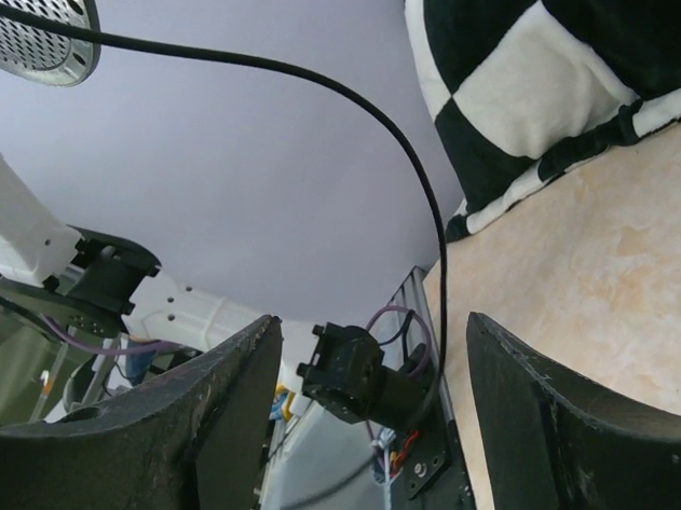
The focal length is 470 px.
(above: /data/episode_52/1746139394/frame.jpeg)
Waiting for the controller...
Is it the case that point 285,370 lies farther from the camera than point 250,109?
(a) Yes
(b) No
b

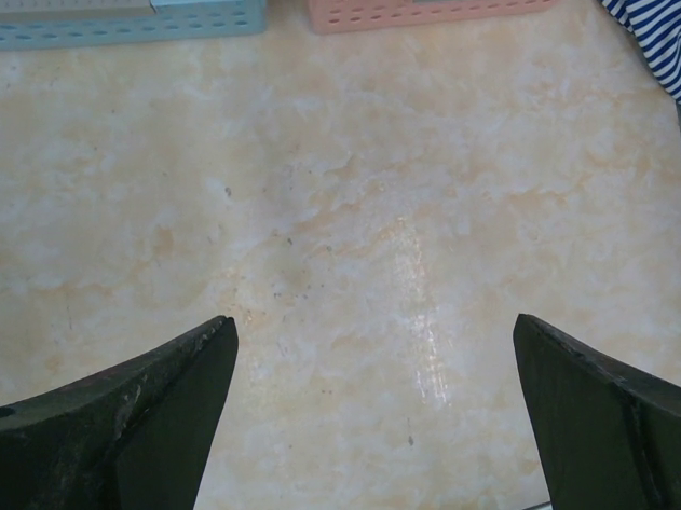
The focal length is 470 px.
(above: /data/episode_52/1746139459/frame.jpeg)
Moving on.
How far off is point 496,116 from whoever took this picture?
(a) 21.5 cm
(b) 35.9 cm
b

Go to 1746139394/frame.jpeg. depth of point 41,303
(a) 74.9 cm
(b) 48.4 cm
b

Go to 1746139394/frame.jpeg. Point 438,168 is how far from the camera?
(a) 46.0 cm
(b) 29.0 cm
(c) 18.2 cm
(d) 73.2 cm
d

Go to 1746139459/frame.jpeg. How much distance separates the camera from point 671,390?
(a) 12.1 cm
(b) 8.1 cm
b

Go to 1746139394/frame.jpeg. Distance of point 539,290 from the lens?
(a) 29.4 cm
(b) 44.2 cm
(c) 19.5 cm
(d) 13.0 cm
b

